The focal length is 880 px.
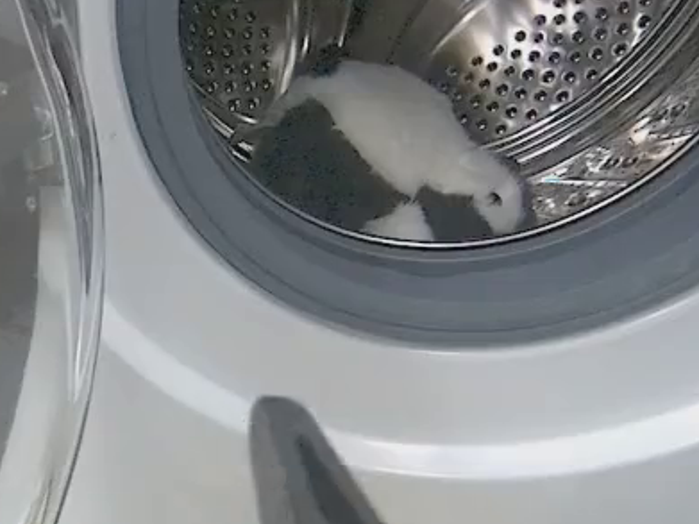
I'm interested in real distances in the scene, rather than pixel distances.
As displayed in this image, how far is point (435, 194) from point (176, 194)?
26.0 centimetres

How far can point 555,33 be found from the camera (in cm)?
77.6

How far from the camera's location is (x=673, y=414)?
0.521 m

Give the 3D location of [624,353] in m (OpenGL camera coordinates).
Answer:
(0.140, -0.050, -0.505)

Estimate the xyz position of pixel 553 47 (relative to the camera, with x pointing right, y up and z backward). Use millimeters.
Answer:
(153, 166, -776)

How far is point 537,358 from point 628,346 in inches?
1.74

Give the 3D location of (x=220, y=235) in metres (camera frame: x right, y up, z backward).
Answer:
(-0.066, 0.014, -0.461)

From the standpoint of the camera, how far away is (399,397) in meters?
0.516

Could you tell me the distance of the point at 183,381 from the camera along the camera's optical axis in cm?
49.8

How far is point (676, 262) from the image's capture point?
48.2 centimetres

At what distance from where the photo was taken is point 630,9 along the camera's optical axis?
2.439ft

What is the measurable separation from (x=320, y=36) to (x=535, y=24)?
0.552 ft

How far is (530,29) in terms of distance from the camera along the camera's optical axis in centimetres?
78.4

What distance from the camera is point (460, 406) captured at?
1.702ft

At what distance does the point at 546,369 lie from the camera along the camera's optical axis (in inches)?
20.03
